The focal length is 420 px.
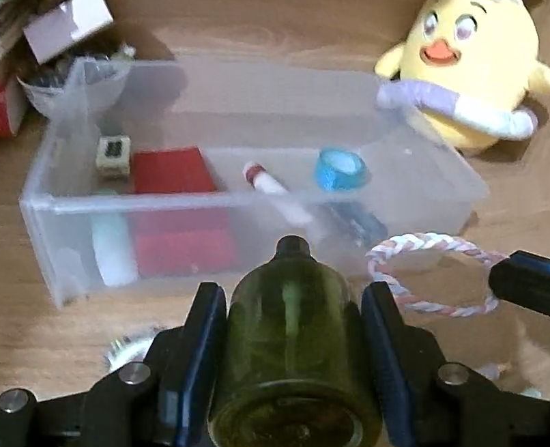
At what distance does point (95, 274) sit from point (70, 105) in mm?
111

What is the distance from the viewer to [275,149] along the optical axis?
14.30 inches

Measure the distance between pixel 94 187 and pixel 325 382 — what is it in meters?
0.252

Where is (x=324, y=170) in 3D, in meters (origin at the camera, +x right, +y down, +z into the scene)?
(0.038, -0.041, 0.322)

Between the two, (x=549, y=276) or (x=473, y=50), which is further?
(x=473, y=50)

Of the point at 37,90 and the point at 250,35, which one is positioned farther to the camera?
the point at 250,35

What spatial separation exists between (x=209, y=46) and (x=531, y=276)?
0.366 meters

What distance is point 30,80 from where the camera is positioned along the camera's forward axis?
0.291m

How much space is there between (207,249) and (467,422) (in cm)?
16.7

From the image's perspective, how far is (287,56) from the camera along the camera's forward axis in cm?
43.3

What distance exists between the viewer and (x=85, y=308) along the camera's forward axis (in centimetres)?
21.7

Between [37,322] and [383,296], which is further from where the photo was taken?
[37,322]

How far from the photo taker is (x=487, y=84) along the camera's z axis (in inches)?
13.13

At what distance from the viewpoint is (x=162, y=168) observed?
29.9 centimetres

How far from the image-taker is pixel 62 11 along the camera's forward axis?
0.889 feet

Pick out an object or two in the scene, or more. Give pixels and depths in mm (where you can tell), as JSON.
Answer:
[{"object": "braided ring", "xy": [432, 250]}, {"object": "dark green bottle", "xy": [293, 362], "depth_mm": 84}, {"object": "clear plastic box", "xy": [57, 205]}]

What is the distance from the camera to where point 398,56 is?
1.438ft

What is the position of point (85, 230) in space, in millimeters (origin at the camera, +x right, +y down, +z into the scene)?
(-88, 4, 181)
